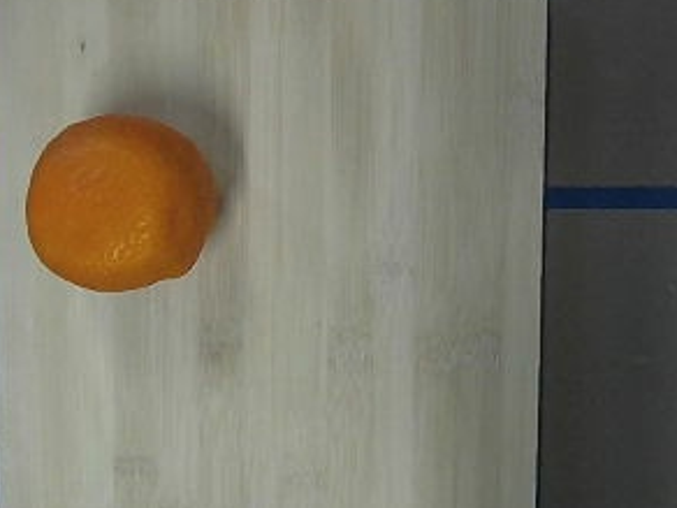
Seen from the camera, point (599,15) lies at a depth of 437 mm.
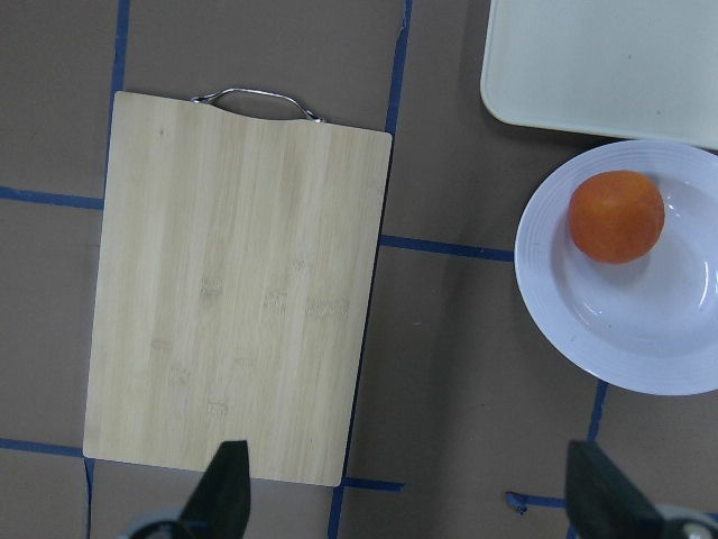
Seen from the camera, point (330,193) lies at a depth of 463 mm.
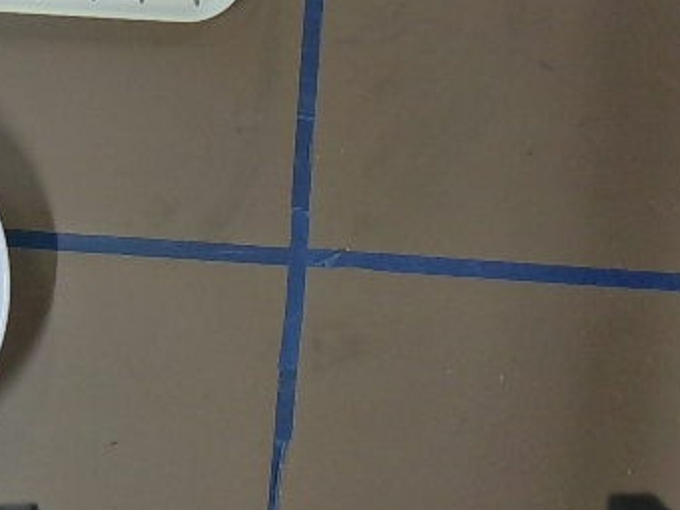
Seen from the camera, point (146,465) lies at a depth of 517 mm.
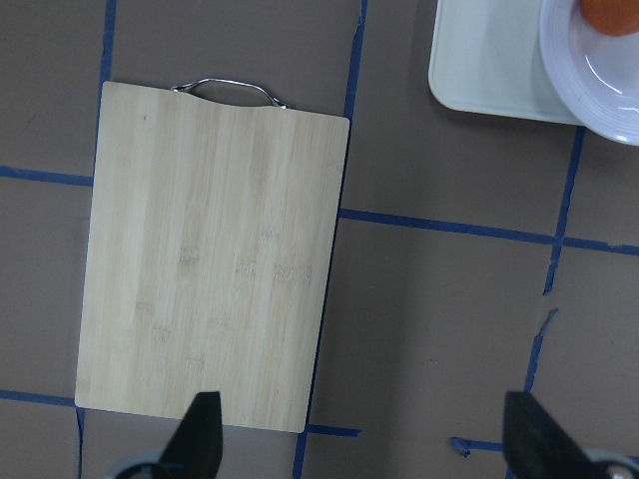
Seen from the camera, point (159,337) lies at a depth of 479 mm.
